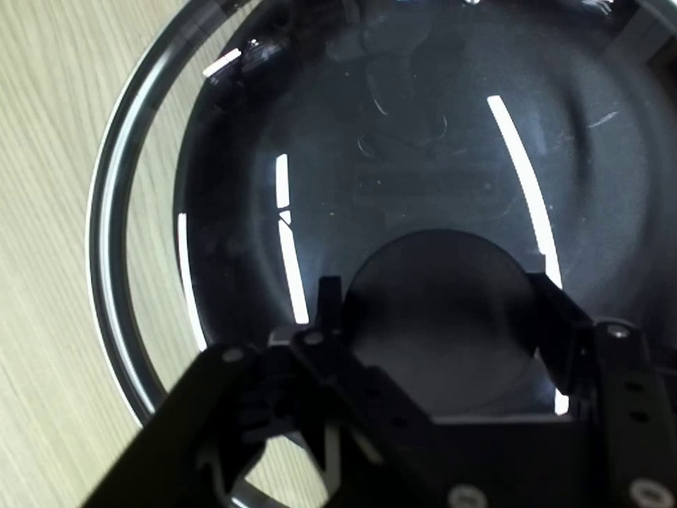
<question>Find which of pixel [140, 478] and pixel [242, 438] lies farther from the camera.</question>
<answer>pixel [242, 438]</answer>
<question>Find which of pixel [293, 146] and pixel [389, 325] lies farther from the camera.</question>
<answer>pixel [293, 146]</answer>
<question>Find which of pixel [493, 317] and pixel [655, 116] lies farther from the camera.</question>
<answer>pixel [655, 116]</answer>
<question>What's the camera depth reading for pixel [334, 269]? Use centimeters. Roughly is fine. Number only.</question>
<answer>31</answer>
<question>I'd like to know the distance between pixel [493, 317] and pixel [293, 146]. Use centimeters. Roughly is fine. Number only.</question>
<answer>17</answer>
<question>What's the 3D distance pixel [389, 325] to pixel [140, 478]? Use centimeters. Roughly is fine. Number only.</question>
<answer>8</answer>
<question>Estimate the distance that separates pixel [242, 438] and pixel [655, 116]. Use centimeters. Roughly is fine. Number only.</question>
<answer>26</answer>
